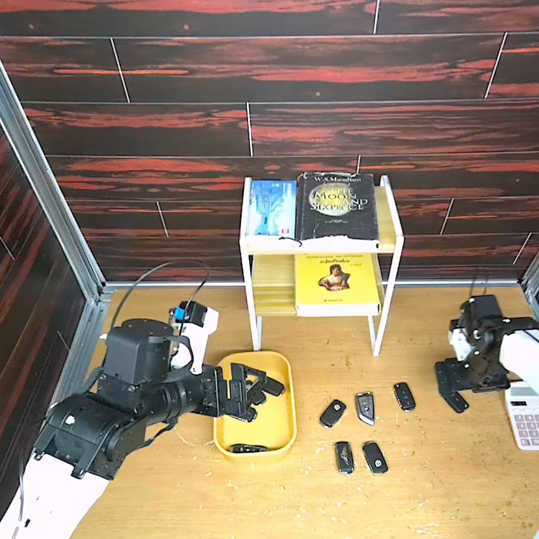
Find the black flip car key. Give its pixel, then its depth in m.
(332, 414), 0.981 m
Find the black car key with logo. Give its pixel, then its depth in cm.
(374, 457), 91.4 cm
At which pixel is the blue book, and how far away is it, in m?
(276, 218), 0.864 m
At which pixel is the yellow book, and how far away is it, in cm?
(328, 283), 96.8 cm
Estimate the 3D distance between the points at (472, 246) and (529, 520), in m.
0.663
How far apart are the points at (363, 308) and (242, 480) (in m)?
0.425
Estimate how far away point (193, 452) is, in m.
0.942
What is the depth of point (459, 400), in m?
0.994
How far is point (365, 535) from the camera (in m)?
0.837
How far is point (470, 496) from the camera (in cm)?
88.4
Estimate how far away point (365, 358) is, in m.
1.080
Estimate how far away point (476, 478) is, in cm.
90.6
